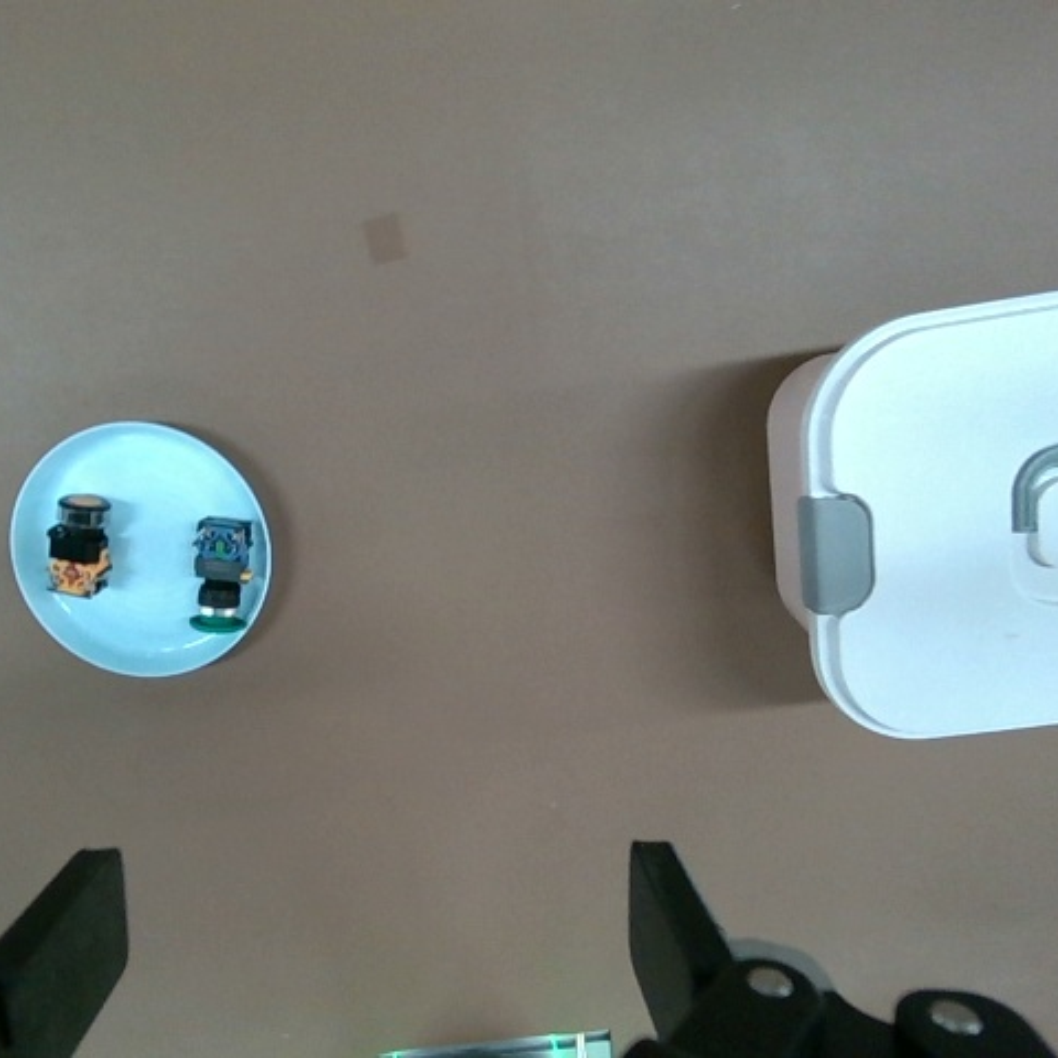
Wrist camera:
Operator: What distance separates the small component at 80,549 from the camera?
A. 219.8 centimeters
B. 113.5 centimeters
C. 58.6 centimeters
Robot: C.
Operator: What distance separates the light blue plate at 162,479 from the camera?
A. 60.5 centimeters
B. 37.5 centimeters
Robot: A.
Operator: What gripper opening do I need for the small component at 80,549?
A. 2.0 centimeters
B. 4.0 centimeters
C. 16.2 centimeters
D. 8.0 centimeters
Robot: B.
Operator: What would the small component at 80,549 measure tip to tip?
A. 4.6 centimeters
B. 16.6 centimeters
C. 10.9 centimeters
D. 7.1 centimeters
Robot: D.
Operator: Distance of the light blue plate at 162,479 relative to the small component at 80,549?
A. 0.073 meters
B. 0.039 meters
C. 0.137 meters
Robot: A.
